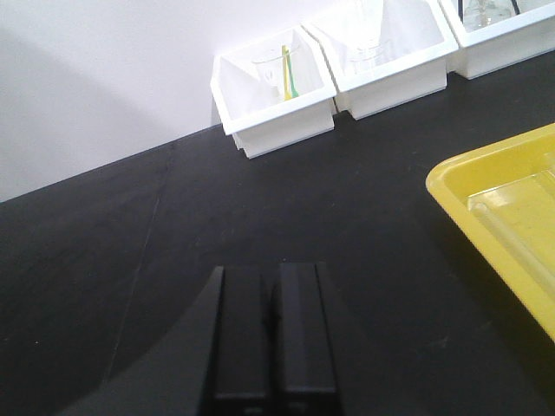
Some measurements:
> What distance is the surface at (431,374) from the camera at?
approx. 9.8in
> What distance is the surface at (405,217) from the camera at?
approx. 14.8in
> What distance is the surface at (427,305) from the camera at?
approx. 11.4in
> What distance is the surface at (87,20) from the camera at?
approx. 27.2in
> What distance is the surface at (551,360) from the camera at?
approx. 9.1in
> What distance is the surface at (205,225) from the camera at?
approx. 19.1in
